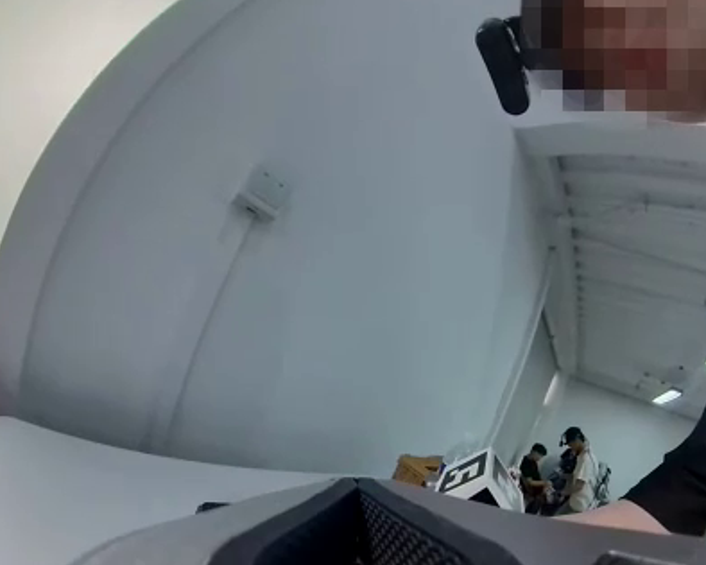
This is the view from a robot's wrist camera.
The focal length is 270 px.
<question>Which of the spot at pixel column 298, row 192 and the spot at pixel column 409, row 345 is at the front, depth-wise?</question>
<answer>spot at pixel column 298, row 192</answer>
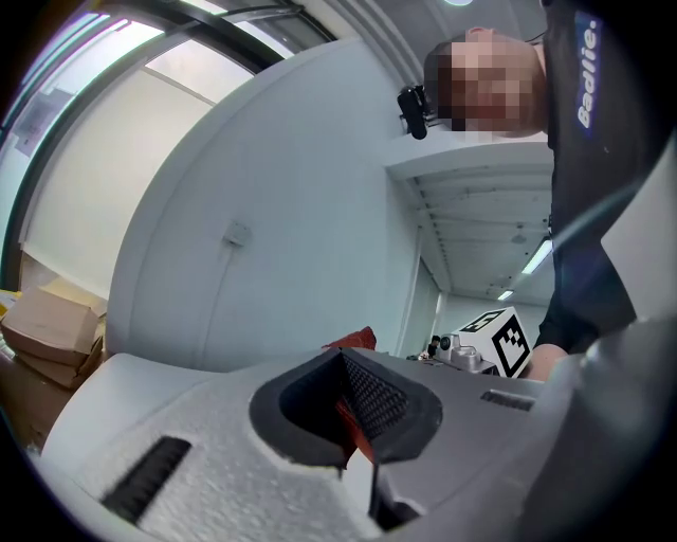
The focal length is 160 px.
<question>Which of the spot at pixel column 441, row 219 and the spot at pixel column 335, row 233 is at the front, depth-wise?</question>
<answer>spot at pixel column 335, row 233</answer>
